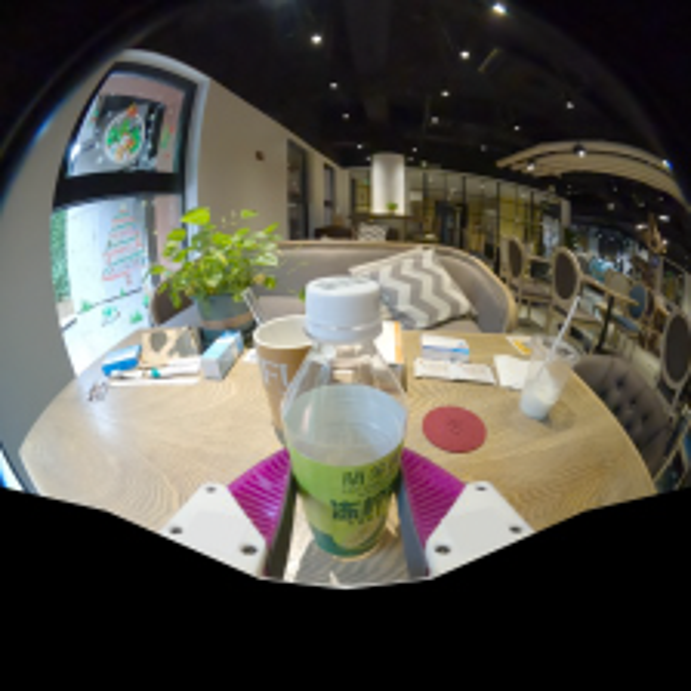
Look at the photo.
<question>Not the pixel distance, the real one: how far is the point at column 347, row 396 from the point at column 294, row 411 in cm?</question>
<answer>2.2 centimeters</answer>
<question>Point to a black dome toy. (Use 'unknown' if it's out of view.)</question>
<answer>unknown</answer>
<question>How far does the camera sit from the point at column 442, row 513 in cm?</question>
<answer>7.8 centimeters</answer>
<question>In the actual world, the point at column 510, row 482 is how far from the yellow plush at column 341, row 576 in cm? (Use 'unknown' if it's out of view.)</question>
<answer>unknown</answer>
